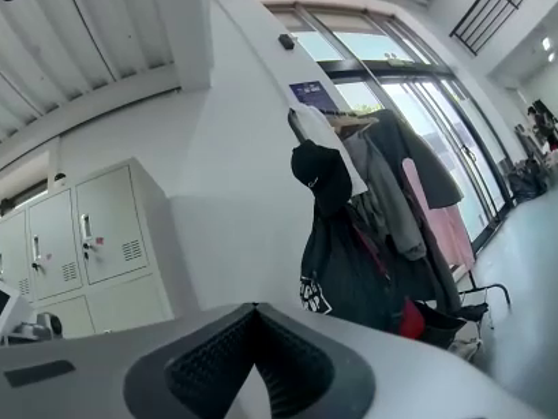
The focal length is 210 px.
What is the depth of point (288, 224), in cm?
122.2
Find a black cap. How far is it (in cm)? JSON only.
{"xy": [318, 165], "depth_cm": 55.9}
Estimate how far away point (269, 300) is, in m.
1.08
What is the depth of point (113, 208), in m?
0.70
